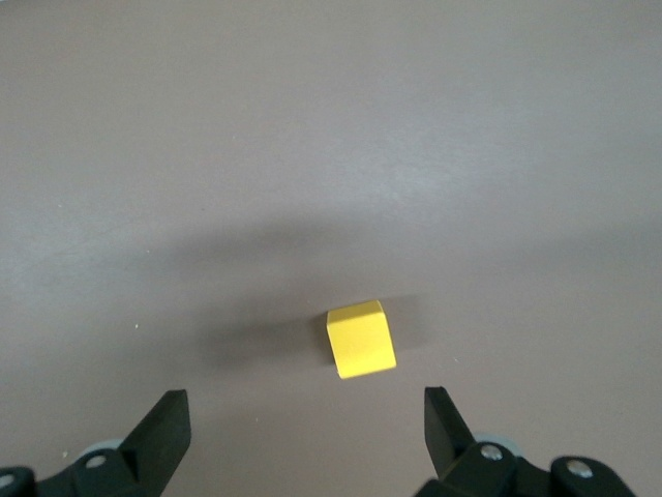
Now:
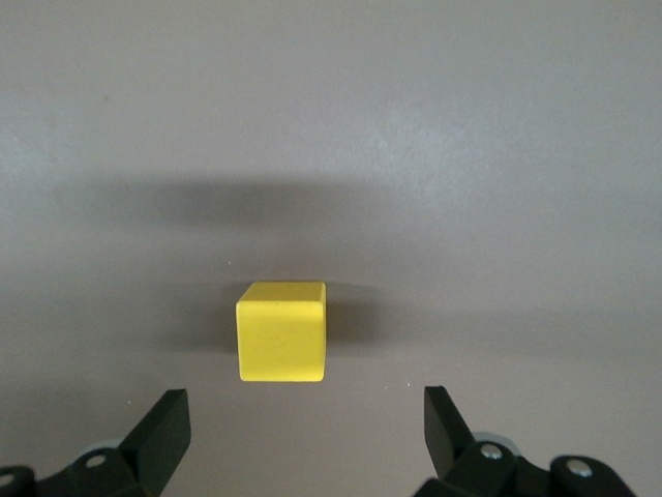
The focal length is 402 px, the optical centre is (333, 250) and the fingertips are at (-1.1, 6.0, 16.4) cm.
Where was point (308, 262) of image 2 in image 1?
[361, 287]
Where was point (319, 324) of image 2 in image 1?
[385, 327]
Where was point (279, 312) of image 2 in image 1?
[356, 325]
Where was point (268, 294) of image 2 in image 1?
[344, 315]
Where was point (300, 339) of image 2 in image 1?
[375, 340]
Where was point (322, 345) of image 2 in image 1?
[389, 343]
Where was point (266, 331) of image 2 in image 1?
[350, 341]
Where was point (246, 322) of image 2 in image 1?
[335, 337]
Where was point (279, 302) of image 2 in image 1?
[355, 319]
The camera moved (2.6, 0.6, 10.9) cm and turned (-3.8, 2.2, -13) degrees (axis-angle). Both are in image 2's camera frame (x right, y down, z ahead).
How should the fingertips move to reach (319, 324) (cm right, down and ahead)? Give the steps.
Match in image 1: (385, 327)
Lens distortion: small
Without the rotation = (385, 327) rotated by (3.8, -2.2, 13) degrees = (354, 307)
Parallax in x = 354 − 319 = 35 px
Pixels from centre = 354 − 333 = 21 px
Depth = (focal length × move right − pixels from centre × move ahead) ÷ parallax = (402 × 2.6 − 21 × 10.9) ÷ 35 = (1045.2 − 228.9) ÷ 35 = 816.3 ÷ 35 = 23.3 cm
Right of the camera = (x − centre x) × depth ÷ focal length = (319 − 333) × 23.3 ÷ 402 = -0.8 cm
Down from the camera = (y − centre y) × depth ÷ focal length = (324 − 250) × 23.3 ÷ 402 = 4.3 cm
From the fingertips = (right, down, depth) − fingertips = (-0.8, 4.3, 23.3) − (-1.1, 6.0, 16.4) = (0.3, -1.7, 6.9) cm
Between the fingers? no
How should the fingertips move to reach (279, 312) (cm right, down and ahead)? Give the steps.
Match in image 1: (356, 325)
Lens distortion: small
Without the rotation = (356, 325) rotated by (3.8, -2.2, 13) degrees = (326, 299)
Parallax in x = 326 − 279 = 47 px
Pixels from centre = 326 − 333 = -7 px
Depth = (focal length × move right − pixels from centre × move ahead) ÷ parallax = (402 × 2.6 − (-7) × 10.9) ÷ 47 = (1045.2 − (-76.3)) ÷ 47 = 1121.5 ÷ 47 = 23.9 cm
Right of the camera = (x − centre x) × depth ÷ focal length = (279 − 333) × 23.9 ÷ 402 = -3.2 cm
Down from the camera = (y − centre y) × depth ÷ focal length = (312 − 250) × 23.9 ÷ 402 = 3.7 cm
From the fingertips = (right, down, depth) − fingertips = (-3.2, 3.7, 23.9) − (-1.1, 6.0, 16.4) = (-2.1, -2.3, 7.5) cm
Between the fingers? no
